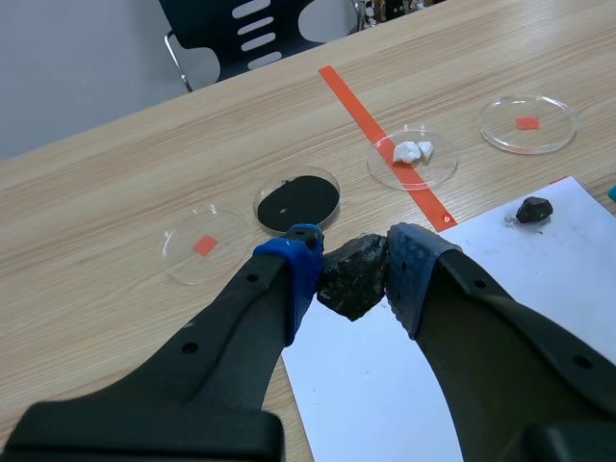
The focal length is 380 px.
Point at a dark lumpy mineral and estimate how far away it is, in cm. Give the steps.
Location: (352, 287)
Opposite edges: (348, 317), (355, 238)
Apparent size = sqrt((355 - 348)^2 + (317 - 238)^2) = 79 px
True size: about 3.0 cm
Depth = focal length * true size / apparent size = 380 * 3.0 / 79 = 14.4 cm
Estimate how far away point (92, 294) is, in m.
0.371
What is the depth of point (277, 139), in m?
0.464
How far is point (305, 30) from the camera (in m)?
1.428
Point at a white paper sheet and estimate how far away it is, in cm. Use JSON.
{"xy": [520, 289], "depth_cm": 29.3}
